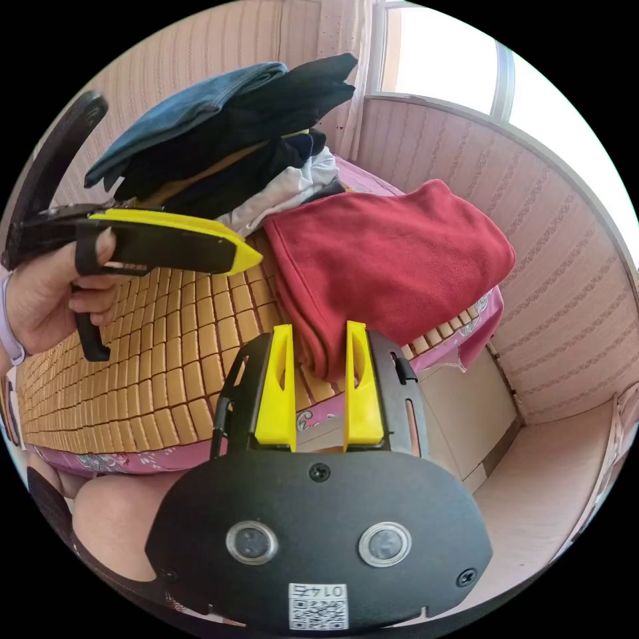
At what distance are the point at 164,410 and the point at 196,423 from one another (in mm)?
42

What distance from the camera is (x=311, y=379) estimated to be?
0.515 ft

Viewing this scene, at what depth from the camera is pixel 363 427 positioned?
0.06 m

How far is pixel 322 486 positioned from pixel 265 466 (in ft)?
0.06

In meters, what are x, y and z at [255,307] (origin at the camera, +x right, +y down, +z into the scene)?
(-0.070, -0.019, 0.194)

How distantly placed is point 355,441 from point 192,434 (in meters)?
0.16

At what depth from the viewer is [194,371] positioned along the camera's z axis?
0.16m

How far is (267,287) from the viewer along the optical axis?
0.675 feet

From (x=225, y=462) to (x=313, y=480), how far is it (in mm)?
28

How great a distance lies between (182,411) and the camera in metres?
0.14

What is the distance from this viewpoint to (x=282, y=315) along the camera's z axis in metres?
0.19

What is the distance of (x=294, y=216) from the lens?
211 mm

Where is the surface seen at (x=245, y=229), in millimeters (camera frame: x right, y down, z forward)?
(-96, -121, 208)

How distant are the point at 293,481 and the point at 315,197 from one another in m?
0.30

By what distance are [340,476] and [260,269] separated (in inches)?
8.73

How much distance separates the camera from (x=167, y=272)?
0.22 meters

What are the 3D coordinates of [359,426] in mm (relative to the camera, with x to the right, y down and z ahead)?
(14, 37, 62)

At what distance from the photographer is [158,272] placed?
8.68 inches
